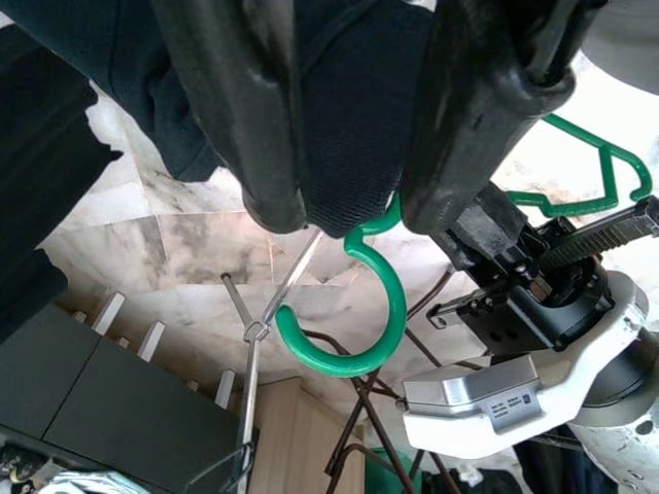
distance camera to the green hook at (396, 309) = 12 cm
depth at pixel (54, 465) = 103 cm
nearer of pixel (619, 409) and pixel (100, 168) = pixel (619, 409)
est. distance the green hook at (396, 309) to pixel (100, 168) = 97 cm
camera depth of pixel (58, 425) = 103 cm
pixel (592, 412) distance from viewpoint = 19 cm
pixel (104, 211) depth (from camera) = 113 cm
